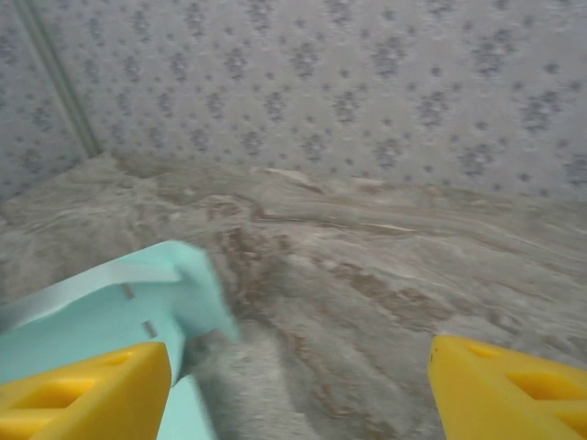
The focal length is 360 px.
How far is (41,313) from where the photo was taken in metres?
0.218

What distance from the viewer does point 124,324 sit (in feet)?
0.828

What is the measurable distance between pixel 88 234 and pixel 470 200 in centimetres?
51.6

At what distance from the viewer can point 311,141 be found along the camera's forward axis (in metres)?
0.557

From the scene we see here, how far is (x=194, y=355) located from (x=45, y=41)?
716mm

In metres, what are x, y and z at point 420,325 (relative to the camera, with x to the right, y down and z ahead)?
(0.107, 0.090, 0.304)

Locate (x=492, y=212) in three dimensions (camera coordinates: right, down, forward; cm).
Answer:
(23.3, -1.0, 42.1)

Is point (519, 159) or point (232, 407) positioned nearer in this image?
point (232, 407)

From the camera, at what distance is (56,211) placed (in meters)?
0.577

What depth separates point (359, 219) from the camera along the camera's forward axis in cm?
44.4

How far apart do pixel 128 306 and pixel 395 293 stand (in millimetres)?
229

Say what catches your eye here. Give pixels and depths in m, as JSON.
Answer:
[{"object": "grey-brown marbled tabletop", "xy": [367, 276], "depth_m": 0.361}, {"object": "back wall", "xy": [367, 92], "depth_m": 0.476}]

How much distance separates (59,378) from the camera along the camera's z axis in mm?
72

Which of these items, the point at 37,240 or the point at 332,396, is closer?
the point at 332,396

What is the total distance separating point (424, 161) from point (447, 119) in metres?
0.065

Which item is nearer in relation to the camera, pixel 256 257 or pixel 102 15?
pixel 256 257

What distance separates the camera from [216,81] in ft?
1.886

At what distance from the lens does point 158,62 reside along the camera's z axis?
0.608 meters
